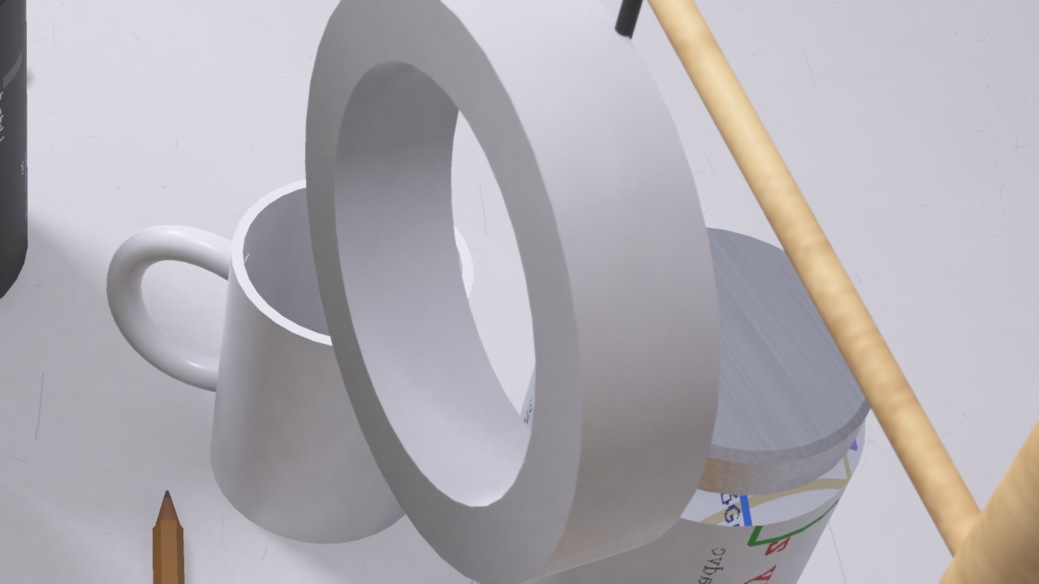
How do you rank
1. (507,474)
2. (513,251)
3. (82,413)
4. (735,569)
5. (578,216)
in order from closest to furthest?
(578,216), (507,474), (735,569), (82,413), (513,251)

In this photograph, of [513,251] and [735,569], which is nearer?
[735,569]

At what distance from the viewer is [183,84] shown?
2.125 ft

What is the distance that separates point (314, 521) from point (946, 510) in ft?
1.02

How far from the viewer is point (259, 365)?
0.48m

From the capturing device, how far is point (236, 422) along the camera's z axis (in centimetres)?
49.9

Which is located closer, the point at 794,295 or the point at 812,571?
the point at 794,295

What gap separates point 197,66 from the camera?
656 mm

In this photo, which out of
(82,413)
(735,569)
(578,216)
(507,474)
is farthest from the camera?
(82,413)

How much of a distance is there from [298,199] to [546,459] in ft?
0.80

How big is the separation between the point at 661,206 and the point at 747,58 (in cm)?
47.5

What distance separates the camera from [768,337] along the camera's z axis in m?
0.41

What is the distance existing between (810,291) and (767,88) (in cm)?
48.3

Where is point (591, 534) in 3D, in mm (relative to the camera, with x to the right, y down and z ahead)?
(11, 38, 278)

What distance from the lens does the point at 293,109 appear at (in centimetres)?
65.0

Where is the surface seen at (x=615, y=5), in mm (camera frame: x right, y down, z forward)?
(39, -117, 732)

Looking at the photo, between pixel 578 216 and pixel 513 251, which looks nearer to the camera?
pixel 578 216

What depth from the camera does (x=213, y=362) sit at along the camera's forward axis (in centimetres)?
52.6

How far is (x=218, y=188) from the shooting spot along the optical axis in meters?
0.61

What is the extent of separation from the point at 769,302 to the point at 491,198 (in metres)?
0.23

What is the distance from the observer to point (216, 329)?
569 millimetres

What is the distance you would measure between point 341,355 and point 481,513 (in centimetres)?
5.8

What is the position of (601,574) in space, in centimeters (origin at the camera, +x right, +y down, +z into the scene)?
(1.9, 6.5, 41.3)
